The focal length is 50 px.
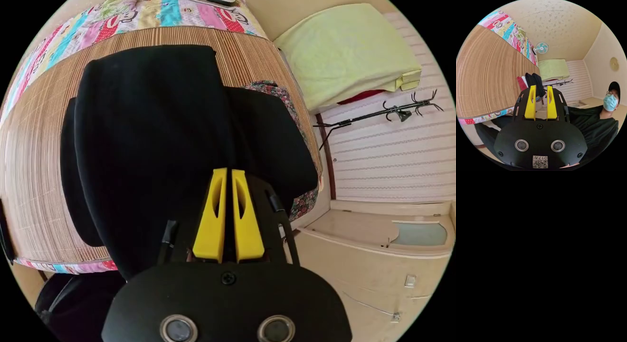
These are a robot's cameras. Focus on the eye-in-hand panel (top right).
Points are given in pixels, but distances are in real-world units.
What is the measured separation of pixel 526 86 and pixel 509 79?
0.754 ft

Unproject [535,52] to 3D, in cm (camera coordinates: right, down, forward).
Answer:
(-21.6, -100.4, 125.1)

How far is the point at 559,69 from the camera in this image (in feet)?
6.80

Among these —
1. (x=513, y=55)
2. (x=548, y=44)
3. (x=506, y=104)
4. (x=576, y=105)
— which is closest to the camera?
(x=506, y=104)

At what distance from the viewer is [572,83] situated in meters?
2.21

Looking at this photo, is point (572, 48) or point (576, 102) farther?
point (576, 102)

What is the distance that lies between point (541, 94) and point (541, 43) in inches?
51.19

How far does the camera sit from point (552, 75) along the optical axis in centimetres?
210.8

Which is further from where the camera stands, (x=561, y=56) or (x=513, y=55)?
(x=561, y=56)

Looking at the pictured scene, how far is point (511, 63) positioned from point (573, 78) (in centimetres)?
254.4

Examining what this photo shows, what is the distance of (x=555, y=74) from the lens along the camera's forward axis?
2096mm

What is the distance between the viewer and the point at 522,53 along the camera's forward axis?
2.435 ft

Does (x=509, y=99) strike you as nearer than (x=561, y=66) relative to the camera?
Yes

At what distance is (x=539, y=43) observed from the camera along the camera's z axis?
1038mm

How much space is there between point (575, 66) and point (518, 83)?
2.73 metres

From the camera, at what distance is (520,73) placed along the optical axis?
646 mm

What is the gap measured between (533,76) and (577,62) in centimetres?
270.2

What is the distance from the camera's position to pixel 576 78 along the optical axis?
7.026ft

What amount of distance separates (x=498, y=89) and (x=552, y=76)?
2.01m

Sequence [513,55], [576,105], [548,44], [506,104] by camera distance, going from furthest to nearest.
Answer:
[576,105] > [548,44] > [513,55] > [506,104]

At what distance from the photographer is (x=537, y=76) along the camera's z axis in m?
0.70

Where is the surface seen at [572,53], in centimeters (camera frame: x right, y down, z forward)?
(125.6, -143.8, 159.9)

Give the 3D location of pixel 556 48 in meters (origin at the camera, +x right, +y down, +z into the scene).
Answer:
(0.517, -1.364, 1.440)
